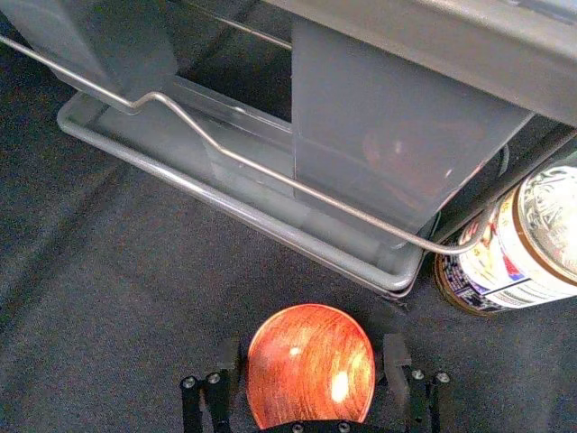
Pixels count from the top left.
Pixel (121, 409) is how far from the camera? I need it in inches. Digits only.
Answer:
7.1
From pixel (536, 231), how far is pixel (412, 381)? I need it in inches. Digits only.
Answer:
2.6
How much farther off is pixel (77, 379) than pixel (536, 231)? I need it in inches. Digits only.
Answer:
2.7
